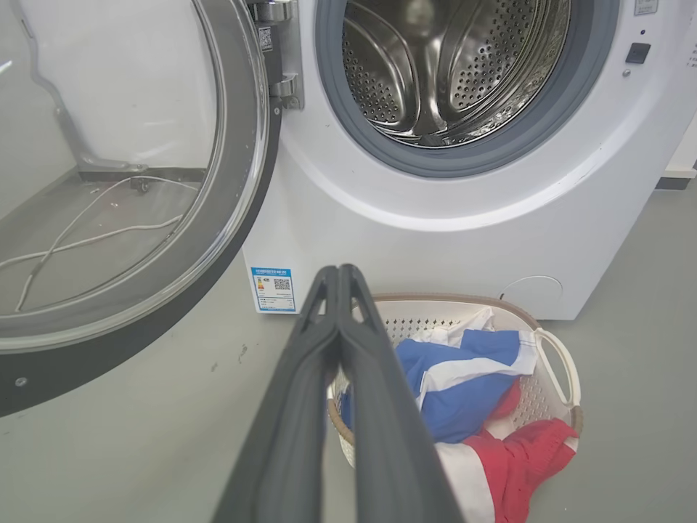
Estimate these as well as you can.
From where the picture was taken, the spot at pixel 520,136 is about 464 mm away.
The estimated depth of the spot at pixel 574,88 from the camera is 421 mm.
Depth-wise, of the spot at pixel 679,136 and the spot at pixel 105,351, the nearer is the spot at pixel 105,351.
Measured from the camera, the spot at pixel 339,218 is 536 mm away.
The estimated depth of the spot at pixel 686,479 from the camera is 479 mm.
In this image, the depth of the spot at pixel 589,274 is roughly 592 mm.
